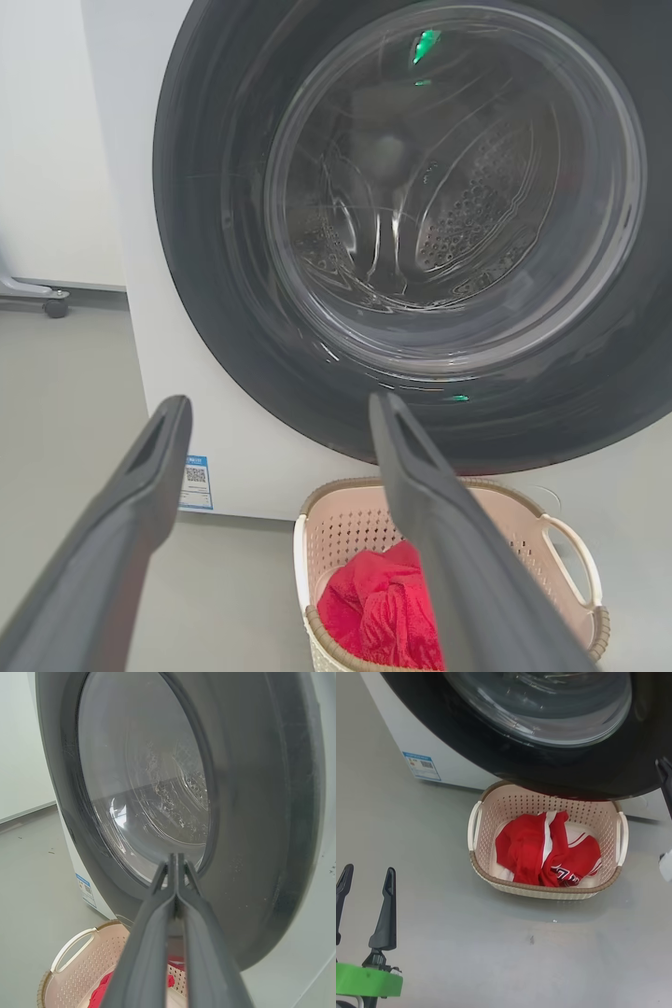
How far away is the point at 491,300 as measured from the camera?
1.515 ft

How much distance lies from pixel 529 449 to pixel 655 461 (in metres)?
0.555

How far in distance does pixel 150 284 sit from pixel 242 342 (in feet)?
0.357

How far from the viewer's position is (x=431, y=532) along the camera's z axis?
0.073m

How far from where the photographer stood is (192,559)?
550 millimetres

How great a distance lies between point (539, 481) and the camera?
54.8 cm

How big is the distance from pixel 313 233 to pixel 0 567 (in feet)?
1.784

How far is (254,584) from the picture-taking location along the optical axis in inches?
21.07

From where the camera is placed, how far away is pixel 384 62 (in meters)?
0.358

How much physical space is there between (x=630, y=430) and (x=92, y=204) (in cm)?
90.0

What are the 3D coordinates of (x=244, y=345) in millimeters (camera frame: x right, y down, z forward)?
(-86, 10, 431)

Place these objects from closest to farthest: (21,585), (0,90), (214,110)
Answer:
(214,110), (21,585), (0,90)

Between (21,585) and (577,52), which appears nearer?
(577,52)

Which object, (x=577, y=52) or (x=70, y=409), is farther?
(x=70, y=409)

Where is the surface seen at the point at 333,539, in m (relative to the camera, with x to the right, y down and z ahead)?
(-0.004, 0.233, 0.530)

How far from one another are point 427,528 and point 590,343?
0.398 m

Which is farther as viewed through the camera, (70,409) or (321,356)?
(70,409)

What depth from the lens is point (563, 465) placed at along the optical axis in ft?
1.763

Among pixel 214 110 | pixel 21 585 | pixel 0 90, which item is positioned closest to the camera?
pixel 214 110

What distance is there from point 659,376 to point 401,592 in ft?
0.904

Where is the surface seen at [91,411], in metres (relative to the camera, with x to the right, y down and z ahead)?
(-0.428, 0.136, 0.757)

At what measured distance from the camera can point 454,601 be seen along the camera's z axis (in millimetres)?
64

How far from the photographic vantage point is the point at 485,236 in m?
0.442
